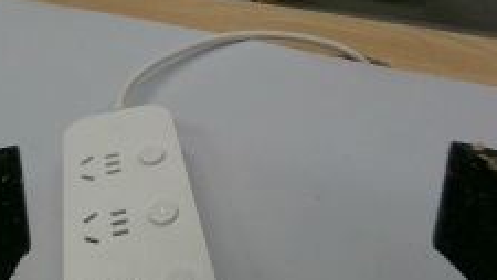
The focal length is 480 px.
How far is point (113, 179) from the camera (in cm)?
26.1
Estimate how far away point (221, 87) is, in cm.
36.4
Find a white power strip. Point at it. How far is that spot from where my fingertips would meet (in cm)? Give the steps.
Where the fingertips would meet: at (225, 164), depth ≈ 11.2 cm
White power strip: at (144, 259), depth ≈ 22.1 cm
Forward = object depth − fingertip depth = 22.1 − 11.2 = 10.9 cm
Right of the fingertips ≈ -2.8 cm
Down from the fingertips ≈ 5.0 cm
Straight-line distance = √(forward² + right² + down²) = √(10.9² + (-2.8)² + 5.0²) = 12.3 cm
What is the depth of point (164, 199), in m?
0.246
